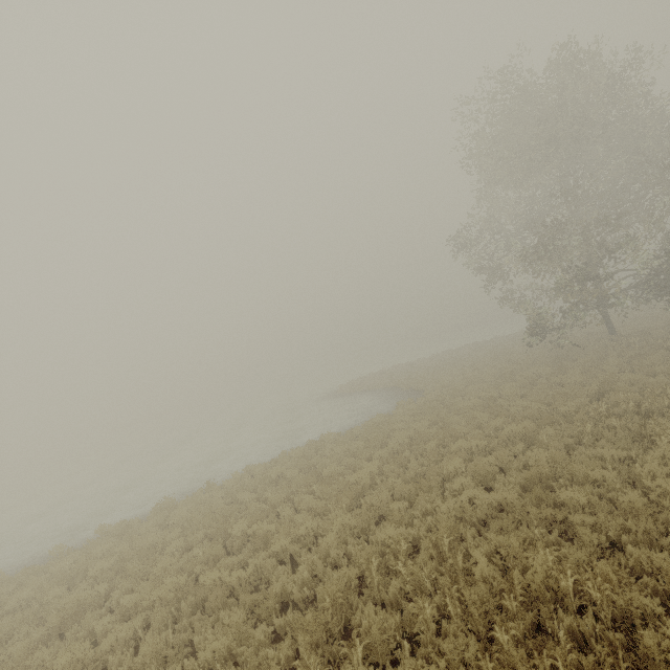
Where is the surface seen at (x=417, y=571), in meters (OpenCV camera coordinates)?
(1.53, 4.39, 6.23)

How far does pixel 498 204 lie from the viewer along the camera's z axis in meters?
27.1

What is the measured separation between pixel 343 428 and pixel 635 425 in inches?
533

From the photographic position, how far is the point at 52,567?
34.7 ft

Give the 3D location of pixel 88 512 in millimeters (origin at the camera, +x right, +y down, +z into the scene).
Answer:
(-13155, 9468, 17875)

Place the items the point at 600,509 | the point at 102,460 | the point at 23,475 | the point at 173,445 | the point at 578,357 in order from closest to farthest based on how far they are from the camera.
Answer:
1. the point at 600,509
2. the point at 578,357
3. the point at 173,445
4. the point at 102,460
5. the point at 23,475

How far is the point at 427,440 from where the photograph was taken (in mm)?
13172

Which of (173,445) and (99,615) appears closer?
(99,615)

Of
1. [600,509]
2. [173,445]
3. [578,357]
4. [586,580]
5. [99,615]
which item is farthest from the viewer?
[173,445]

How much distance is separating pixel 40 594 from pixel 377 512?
9.47 metres

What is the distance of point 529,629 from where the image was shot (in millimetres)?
4828

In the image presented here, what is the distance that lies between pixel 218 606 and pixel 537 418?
457 inches

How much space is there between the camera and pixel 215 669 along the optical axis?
585cm

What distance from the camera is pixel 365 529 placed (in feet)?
28.3

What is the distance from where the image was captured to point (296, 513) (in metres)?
10.7

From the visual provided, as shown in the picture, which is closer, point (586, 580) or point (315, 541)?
point (586, 580)

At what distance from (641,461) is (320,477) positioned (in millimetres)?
9567

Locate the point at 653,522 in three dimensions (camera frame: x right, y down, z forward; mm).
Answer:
(5587, 3293, 5871)

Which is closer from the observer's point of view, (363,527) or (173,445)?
(363,527)

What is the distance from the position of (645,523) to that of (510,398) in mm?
9747

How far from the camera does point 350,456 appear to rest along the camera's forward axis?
14.2 meters

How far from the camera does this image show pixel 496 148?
22203 millimetres
